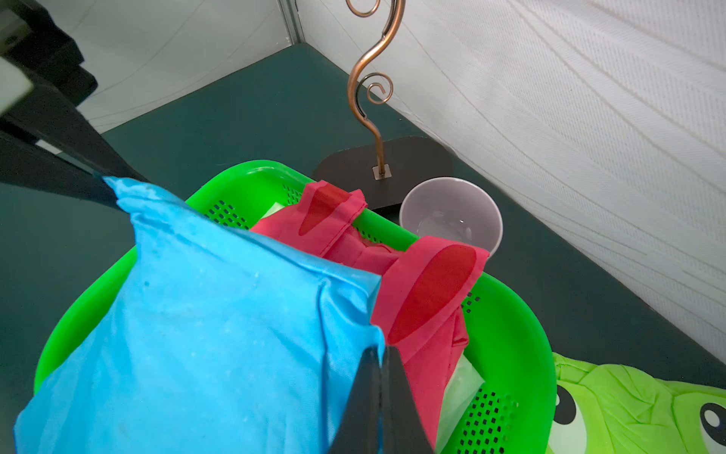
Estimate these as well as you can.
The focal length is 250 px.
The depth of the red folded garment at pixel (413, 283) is 0.19 metres.
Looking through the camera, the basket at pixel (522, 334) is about 0.21 metres away.
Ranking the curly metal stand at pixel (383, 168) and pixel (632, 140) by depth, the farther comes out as the curly metal stand at pixel (383, 168).
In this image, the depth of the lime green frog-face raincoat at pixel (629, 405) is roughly 0.23 metres.
